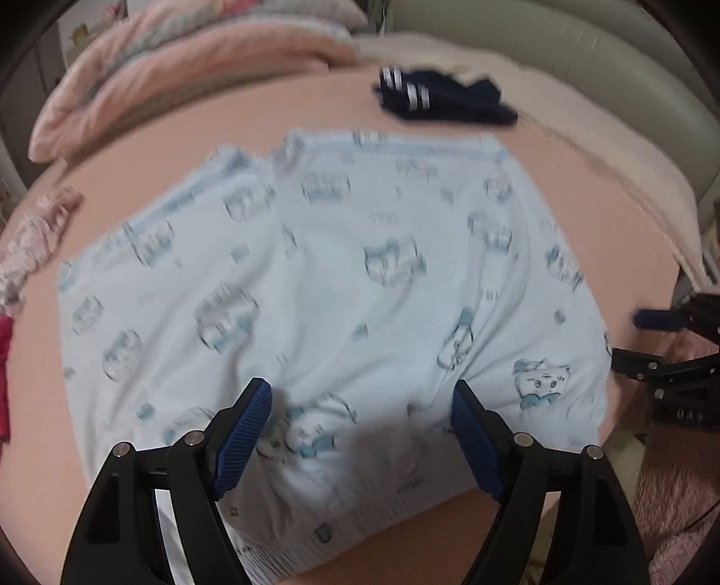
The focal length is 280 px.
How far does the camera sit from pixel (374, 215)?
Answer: 19.7 centimeters
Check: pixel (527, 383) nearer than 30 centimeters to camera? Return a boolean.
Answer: True
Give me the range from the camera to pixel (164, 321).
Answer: 15.0 centimeters
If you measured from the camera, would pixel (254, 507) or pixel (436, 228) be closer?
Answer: Pixel (254, 507)
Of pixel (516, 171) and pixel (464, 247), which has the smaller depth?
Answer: Pixel (464, 247)
